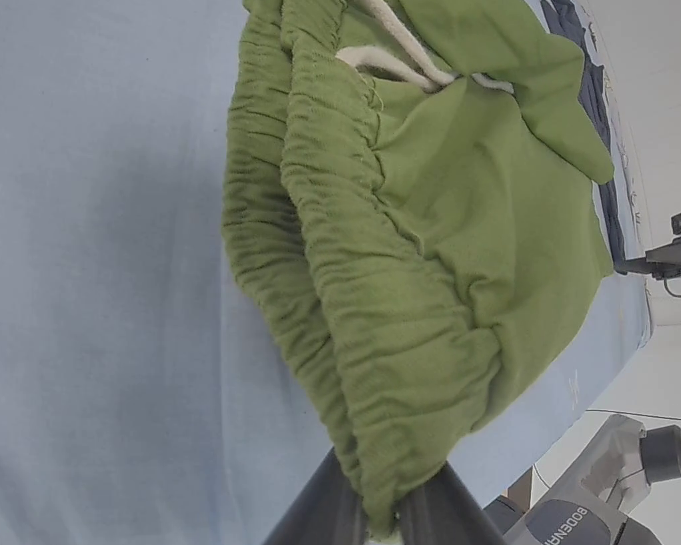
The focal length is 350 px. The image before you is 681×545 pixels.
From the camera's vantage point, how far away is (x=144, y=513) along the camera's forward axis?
82mm

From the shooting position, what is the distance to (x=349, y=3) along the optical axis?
116 mm

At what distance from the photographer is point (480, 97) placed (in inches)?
6.10

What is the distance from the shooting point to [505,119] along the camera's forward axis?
15.7 cm

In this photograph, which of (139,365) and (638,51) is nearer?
(139,365)

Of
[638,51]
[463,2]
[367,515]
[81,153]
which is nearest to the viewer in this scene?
[367,515]

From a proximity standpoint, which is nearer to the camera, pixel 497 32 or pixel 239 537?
pixel 239 537

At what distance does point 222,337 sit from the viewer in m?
0.105

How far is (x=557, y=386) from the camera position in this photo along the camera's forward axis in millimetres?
265

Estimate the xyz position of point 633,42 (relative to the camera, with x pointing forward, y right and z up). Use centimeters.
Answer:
(70.8, 89.0, 72.1)

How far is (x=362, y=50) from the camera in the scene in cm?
12.1

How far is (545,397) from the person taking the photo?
24.7 centimetres

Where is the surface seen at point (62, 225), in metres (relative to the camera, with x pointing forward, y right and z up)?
(0.081, -0.077, 0.012)

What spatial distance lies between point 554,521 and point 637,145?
3.346 feet

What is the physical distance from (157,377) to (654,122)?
3.914ft

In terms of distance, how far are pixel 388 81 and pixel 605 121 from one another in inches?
29.87

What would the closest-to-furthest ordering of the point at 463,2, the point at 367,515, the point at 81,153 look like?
the point at 367,515, the point at 81,153, the point at 463,2

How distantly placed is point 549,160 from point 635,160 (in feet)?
3.057

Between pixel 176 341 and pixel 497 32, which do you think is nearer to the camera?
pixel 176 341

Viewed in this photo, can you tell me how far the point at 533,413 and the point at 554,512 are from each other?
0.105 metres

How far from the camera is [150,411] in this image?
0.293 ft

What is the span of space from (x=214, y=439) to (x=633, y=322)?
812 mm

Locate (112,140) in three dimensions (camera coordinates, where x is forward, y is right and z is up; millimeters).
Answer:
(91, -69, 39)
